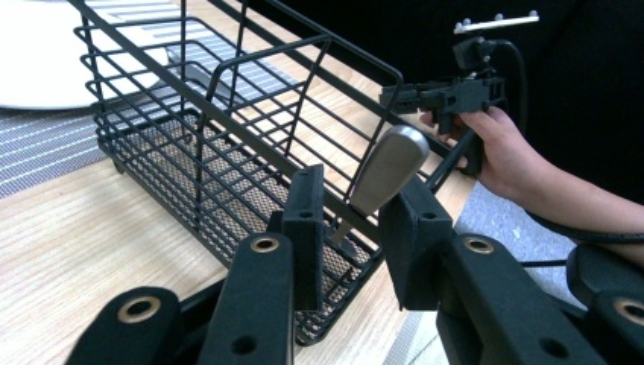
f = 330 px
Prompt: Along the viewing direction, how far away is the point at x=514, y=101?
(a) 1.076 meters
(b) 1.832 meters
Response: (a)

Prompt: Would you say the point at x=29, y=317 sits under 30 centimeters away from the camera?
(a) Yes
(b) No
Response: (a)

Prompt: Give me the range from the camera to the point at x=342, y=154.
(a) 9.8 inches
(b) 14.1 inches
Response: (b)

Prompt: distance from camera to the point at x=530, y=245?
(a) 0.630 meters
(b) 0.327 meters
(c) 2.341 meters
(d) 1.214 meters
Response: (d)

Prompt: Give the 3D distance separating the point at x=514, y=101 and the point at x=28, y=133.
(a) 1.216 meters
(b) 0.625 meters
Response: (a)

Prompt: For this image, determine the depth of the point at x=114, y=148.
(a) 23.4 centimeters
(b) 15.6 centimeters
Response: (a)

